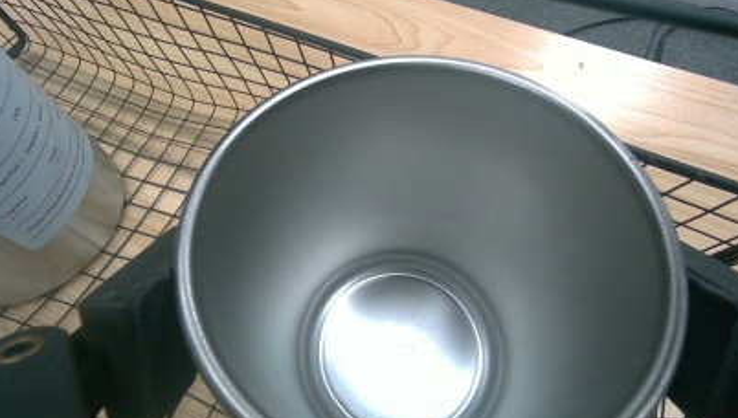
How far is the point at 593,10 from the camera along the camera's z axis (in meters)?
1.21

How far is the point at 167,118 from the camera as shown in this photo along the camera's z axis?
0.22 m

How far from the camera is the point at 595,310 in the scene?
78 millimetres

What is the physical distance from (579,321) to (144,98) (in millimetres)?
238

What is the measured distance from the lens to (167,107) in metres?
0.22

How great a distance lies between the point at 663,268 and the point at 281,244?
0.07 m

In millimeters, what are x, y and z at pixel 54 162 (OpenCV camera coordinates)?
(-116, -17, 148)

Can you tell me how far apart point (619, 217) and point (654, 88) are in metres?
0.20

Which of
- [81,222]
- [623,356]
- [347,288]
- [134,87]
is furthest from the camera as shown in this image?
[134,87]

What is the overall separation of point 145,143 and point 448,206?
17.9cm

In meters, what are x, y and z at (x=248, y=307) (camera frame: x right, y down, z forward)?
(-0.025, 0.020, 0.083)

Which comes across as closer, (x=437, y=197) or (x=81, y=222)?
(x=437, y=197)

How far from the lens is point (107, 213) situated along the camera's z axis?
179mm

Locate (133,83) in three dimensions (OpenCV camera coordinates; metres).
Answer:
(-0.134, -0.071, 0.227)

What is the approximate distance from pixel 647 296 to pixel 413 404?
0.06 m

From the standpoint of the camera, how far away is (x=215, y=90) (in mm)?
224

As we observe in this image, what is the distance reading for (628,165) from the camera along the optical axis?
0.240 feet

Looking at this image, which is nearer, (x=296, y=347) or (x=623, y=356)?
(x=623, y=356)

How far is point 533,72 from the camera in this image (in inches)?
8.94

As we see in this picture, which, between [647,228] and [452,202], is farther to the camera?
[452,202]

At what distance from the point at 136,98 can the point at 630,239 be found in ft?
0.80

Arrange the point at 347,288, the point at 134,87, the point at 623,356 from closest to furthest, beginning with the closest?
the point at 623,356 < the point at 347,288 < the point at 134,87

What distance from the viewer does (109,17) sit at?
0.26 m
